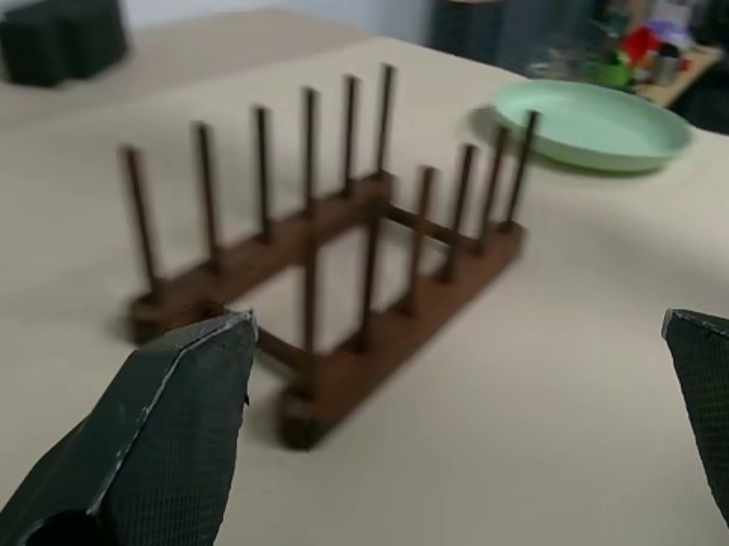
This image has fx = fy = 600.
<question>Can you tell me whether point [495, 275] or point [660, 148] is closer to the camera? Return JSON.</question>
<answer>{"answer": "point [495, 275]"}</answer>
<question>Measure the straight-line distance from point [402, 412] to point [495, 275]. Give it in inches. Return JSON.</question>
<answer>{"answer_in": 4.8}</answer>
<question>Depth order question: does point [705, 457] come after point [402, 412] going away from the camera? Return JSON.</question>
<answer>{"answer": false}</answer>
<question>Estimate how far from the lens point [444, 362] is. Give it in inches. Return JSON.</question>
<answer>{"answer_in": 11.4}</answer>
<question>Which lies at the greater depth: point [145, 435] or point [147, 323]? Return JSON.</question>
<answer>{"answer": "point [147, 323]"}</answer>
